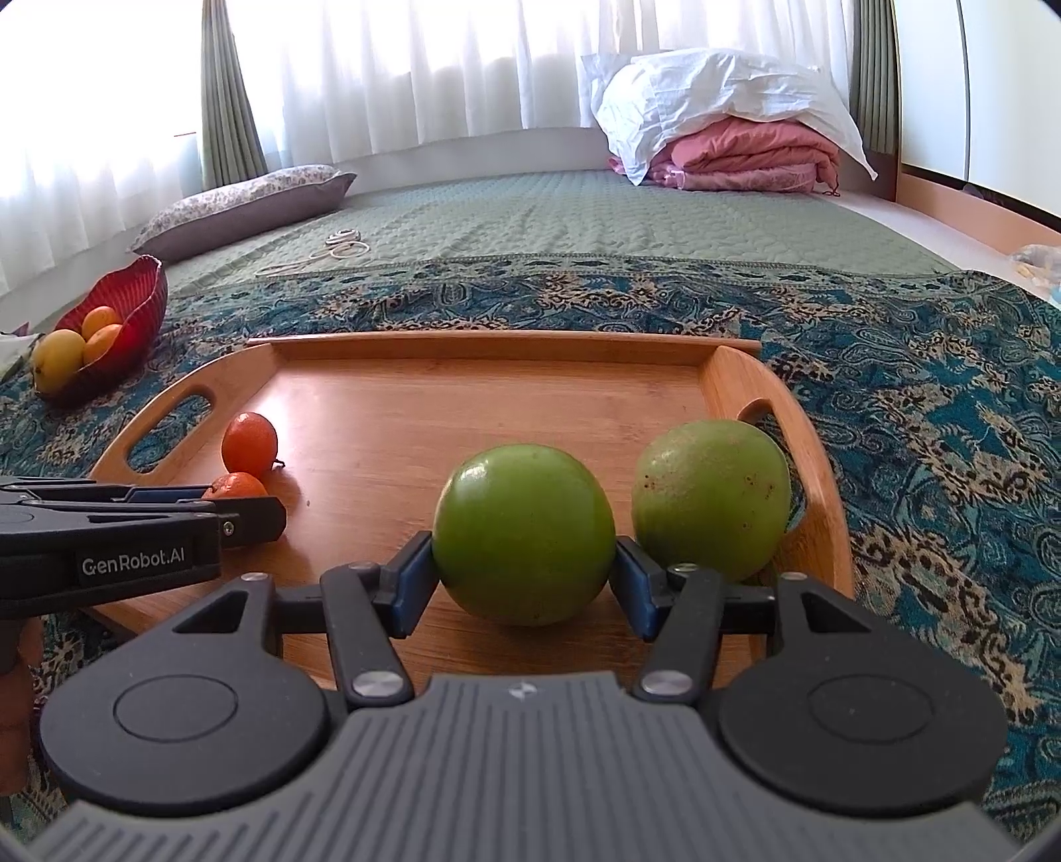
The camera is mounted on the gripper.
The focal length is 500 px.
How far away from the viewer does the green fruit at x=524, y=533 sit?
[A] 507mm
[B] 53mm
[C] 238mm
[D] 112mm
D
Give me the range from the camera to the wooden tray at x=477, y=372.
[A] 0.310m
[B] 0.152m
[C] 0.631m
A
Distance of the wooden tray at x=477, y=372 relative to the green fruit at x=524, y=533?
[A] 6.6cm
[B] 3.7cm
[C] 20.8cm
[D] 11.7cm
C
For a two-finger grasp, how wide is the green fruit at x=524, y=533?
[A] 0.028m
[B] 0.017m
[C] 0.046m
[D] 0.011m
C
